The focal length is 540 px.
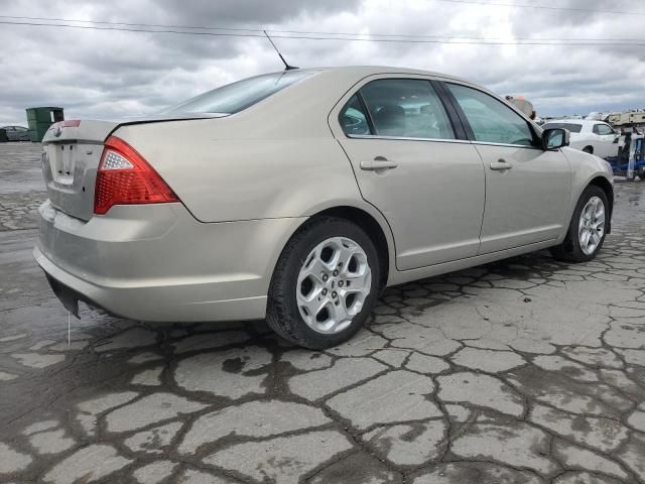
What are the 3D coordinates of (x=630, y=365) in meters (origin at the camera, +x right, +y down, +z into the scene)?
(1.50, 0.60, 2.65)

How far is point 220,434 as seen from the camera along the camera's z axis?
6.91 feet

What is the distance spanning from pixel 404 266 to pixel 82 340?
1941 millimetres

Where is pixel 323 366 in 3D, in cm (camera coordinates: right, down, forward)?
(0, 62, 272)

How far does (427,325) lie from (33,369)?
2181 mm

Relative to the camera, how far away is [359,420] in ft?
7.16

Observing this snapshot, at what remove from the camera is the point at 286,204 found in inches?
102

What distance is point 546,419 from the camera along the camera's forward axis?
2.16m

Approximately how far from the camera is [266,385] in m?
2.52

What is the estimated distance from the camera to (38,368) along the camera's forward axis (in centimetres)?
278

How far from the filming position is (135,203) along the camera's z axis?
229 cm

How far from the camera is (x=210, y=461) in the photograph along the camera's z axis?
1.93 meters

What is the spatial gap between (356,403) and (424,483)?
0.58 m

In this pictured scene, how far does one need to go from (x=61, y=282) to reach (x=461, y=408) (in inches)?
75.8

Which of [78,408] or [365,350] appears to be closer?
[78,408]

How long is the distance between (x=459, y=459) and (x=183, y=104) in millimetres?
2627

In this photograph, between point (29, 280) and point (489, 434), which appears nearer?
point (489, 434)

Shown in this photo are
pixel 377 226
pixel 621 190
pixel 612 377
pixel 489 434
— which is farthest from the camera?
pixel 621 190

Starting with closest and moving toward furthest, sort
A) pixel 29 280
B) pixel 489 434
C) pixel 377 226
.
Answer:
pixel 489 434
pixel 377 226
pixel 29 280

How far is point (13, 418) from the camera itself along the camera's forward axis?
2266mm

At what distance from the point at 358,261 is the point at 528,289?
5.57 ft

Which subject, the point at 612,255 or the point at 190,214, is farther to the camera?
the point at 612,255

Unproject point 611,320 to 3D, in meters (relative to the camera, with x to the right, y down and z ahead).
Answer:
(1.76, 0.48, 3.31)
